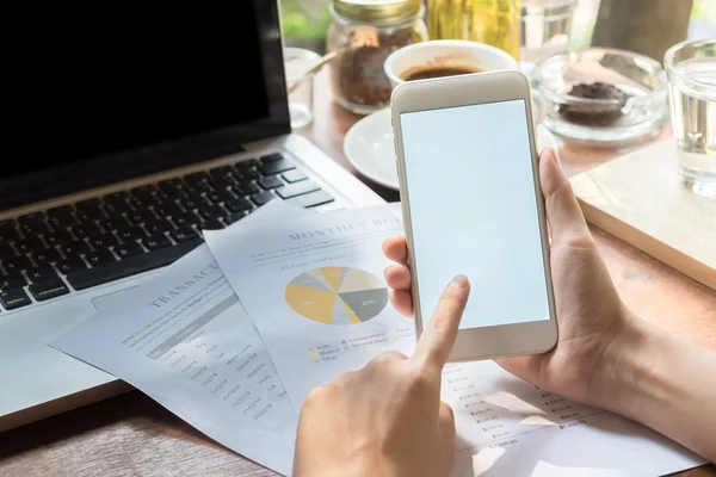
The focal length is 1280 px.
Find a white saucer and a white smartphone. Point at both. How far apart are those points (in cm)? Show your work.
White saucer: pixel (382, 150), depth ≈ 89.4 cm
White smartphone: pixel (475, 209), depth ≈ 68.7 cm
Offset in the image plane ≈ 6.5 cm
Depth offset = 89.4 - 68.7 = 20.7 cm
Distance = √(offset in the image plane² + depth offset²) = √(6.5² + 20.7²) = 21.7 cm
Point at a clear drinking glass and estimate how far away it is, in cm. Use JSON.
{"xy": [695, 112], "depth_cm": 81.1}
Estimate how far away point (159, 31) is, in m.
0.836
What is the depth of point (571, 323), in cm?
68.0
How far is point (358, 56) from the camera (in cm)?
94.7
